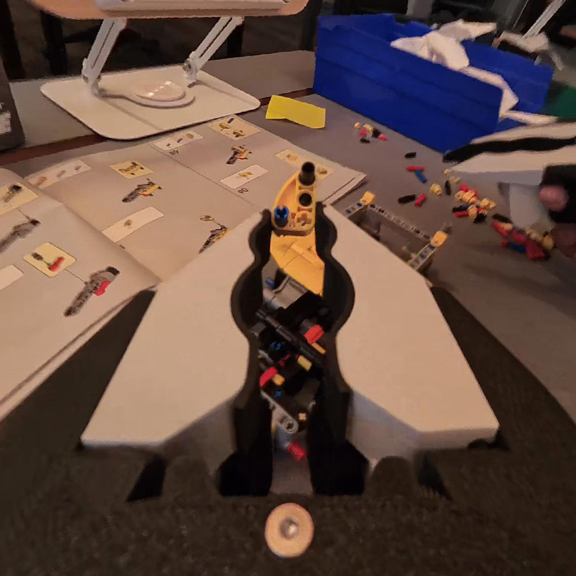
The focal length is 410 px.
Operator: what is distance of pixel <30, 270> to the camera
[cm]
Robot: 24.9 cm
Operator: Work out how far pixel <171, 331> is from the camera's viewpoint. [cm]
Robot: 8.5 cm
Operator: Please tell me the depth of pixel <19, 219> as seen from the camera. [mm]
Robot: 281 mm
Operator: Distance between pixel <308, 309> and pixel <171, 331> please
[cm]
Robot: 15.6 cm
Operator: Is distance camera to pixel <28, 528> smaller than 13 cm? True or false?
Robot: true
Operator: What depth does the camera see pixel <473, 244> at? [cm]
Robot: 37.1 cm
